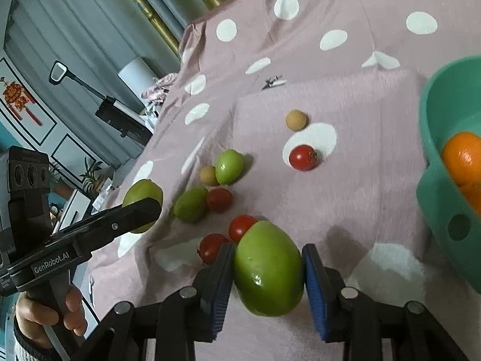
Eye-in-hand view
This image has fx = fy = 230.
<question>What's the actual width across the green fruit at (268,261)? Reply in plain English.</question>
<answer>The physical width of the green fruit at (268,261) comes out to 1.3 inches.</answer>
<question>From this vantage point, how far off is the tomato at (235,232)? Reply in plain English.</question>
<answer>The distance between the lens and the tomato at (235,232) is 8.0 inches.</answer>
